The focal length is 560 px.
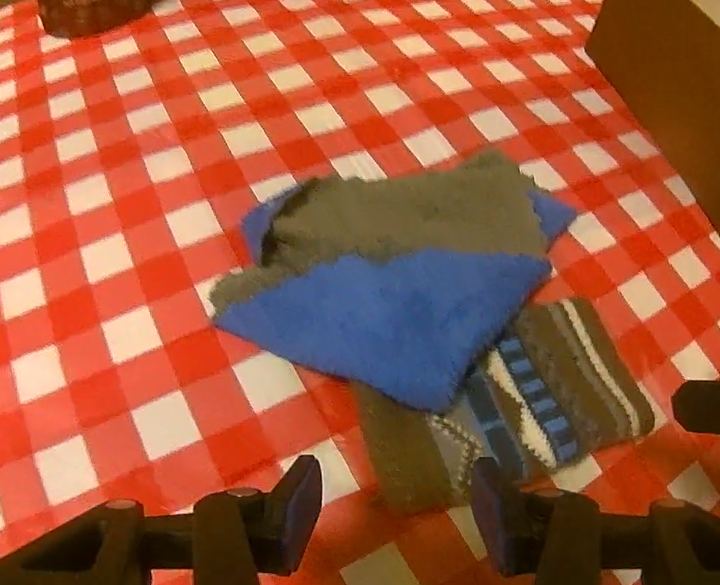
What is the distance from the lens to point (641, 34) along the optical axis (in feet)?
1.227

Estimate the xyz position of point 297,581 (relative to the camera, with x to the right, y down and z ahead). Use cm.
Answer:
(-2.8, 12.0, 21.0)

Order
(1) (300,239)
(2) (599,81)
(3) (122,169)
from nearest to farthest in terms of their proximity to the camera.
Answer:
(1) (300,239) → (3) (122,169) → (2) (599,81)

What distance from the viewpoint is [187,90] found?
1.241 ft

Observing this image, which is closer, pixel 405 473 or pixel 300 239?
pixel 405 473

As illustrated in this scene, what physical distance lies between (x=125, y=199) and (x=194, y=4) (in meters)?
0.247

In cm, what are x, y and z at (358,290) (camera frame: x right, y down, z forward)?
(-0.1, -0.1, 25.7)

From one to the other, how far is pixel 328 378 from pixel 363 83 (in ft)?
0.774

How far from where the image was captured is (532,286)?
291mm

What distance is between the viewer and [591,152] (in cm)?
37.3

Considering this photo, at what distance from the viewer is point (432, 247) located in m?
0.290

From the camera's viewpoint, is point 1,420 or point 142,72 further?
point 142,72

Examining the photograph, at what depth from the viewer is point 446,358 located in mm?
231

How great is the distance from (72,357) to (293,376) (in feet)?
0.378

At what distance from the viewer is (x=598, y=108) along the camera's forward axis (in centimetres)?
40.7

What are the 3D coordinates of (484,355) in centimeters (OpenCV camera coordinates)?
(5.9, 3.0, 25.8)

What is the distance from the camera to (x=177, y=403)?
25.0 centimetres

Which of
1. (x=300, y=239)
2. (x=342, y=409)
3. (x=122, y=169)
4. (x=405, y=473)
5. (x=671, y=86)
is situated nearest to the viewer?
(x=405, y=473)

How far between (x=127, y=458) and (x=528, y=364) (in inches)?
7.63

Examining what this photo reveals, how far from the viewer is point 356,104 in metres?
0.381

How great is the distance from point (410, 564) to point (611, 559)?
0.498 feet

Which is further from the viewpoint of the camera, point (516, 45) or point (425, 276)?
point (516, 45)

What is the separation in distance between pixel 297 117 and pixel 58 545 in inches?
13.21
